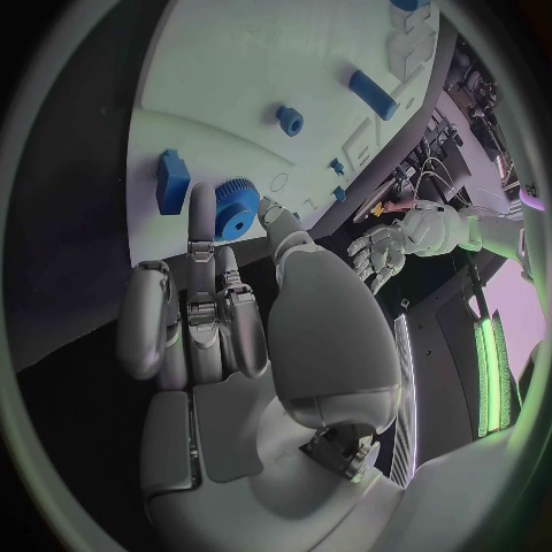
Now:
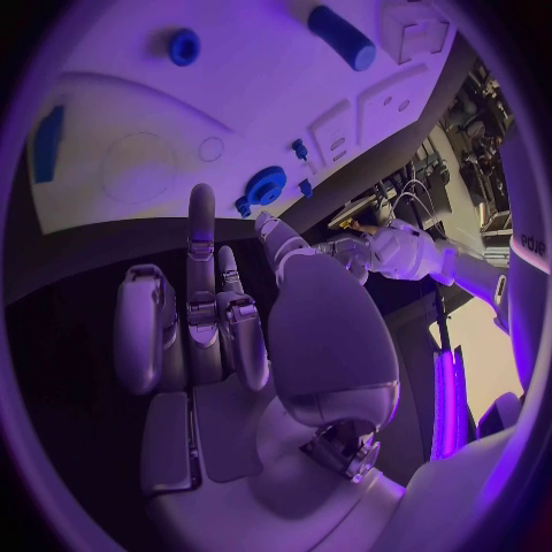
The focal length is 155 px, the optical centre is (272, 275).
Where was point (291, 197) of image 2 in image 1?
[327, 203]
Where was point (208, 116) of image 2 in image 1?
[280, 158]
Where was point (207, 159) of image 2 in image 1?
[275, 189]
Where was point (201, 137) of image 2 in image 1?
[274, 174]
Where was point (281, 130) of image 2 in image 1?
[324, 156]
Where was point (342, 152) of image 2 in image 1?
[366, 157]
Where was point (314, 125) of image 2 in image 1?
[346, 145]
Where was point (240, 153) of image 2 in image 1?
[297, 180]
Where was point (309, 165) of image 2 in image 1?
[343, 175]
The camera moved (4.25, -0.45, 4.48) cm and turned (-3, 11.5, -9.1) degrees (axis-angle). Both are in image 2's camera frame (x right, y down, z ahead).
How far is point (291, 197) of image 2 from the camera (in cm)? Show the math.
In image 1: (327, 203)
Lens distortion: too large to triangulate
Depth ≈ 30.1 cm
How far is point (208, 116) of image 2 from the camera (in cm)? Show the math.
In image 1: (280, 158)
Lens distortion: too large to triangulate
Depth ≈ 8.4 cm
